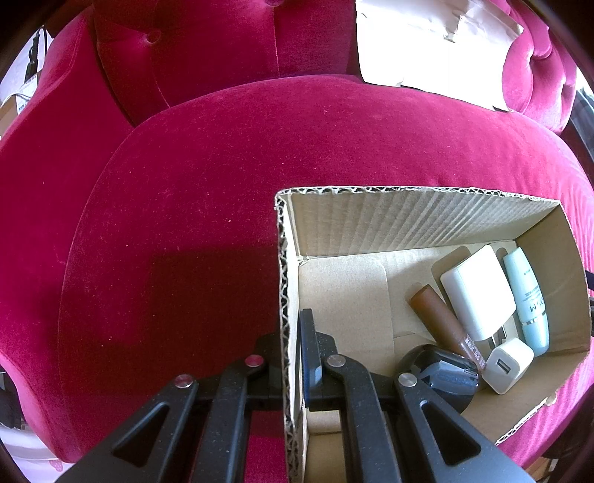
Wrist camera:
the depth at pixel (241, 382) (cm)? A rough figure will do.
7 centimeters.
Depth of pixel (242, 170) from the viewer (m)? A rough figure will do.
0.18 meters.
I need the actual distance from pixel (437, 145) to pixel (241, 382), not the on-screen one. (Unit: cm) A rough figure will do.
24 centimeters.
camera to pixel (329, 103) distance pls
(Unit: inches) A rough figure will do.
8 inches.
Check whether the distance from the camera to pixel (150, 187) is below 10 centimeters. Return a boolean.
False
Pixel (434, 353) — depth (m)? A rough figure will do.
0.09 meters.
